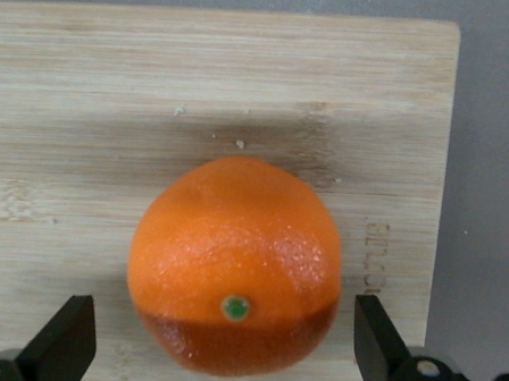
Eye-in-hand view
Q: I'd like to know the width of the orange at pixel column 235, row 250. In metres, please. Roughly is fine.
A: around 0.07 m
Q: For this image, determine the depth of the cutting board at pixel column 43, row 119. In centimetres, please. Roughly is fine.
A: around 18 cm
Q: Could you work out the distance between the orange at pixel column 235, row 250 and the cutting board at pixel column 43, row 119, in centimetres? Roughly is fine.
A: around 11 cm
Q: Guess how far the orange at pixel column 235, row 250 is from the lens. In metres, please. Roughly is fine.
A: around 0.13 m
